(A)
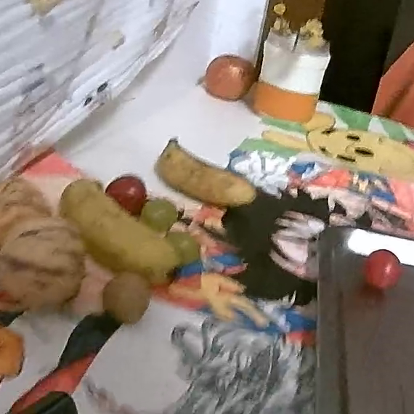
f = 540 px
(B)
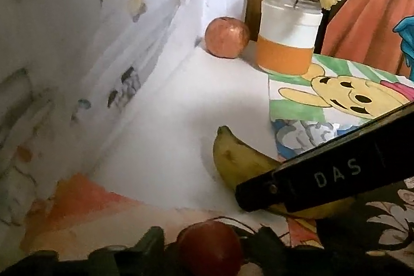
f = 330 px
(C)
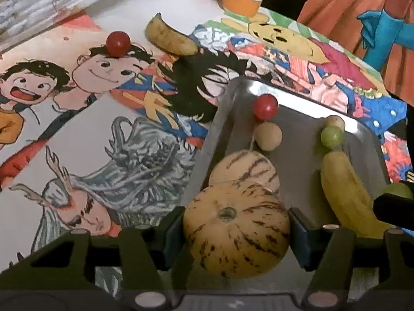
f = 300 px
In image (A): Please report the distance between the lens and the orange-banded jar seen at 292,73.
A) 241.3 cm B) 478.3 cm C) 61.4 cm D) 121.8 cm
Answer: C
